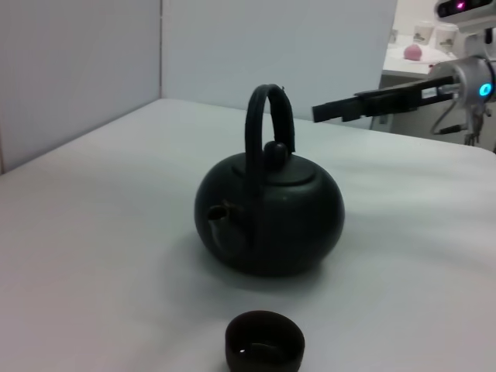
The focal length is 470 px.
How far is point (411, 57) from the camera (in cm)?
185.1
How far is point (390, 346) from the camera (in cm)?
34.8
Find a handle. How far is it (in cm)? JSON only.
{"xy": [281, 111], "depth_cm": 42.7}
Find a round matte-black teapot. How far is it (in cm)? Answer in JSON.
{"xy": [269, 207], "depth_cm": 36.7}
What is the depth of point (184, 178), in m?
0.585
